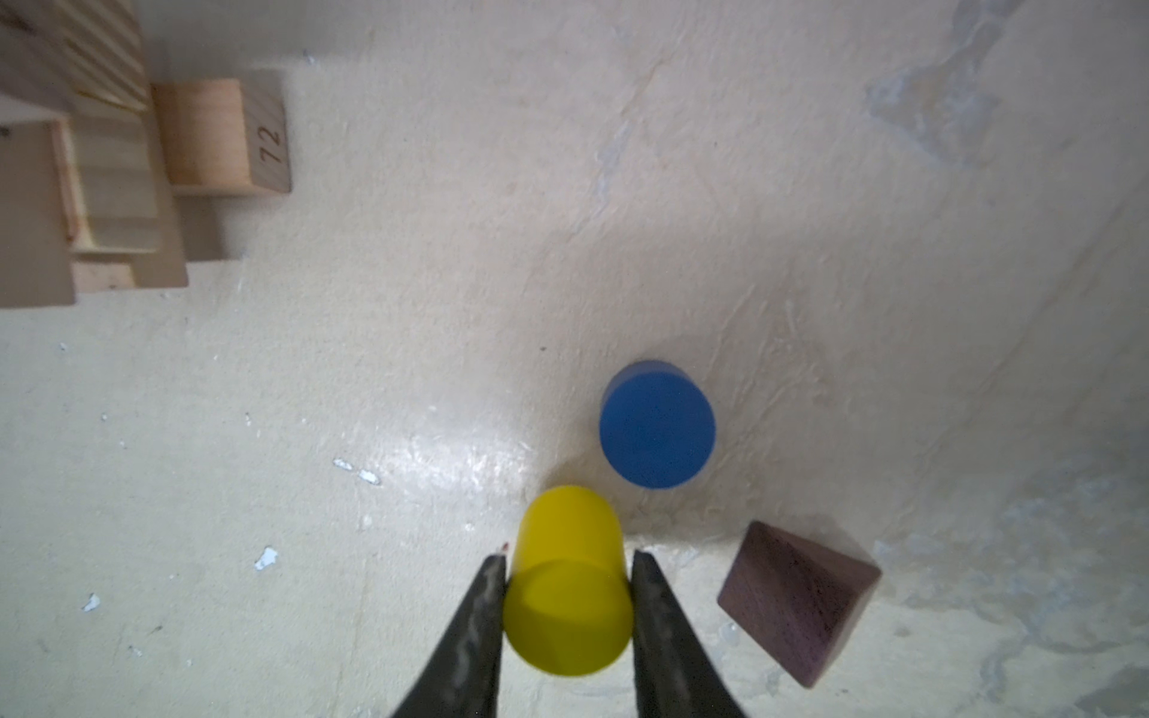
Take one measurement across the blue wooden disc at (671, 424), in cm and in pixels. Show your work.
Real size ≈ 3.0 cm
Edge pixels: (599, 424), (715, 424)
Size in the image = 715 - 599 = 116 px
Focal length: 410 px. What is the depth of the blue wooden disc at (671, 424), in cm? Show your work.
Depth = focal length * real size / size in the image = 410 * 3.0 / 116 = 10.6 cm
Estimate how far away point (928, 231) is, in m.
0.105
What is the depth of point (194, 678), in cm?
15.5
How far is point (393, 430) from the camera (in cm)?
13.0
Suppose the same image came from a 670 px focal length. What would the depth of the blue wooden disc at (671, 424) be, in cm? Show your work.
Depth = focal length * real size / size in the image = 670 * 3.0 / 116 = 17.3 cm
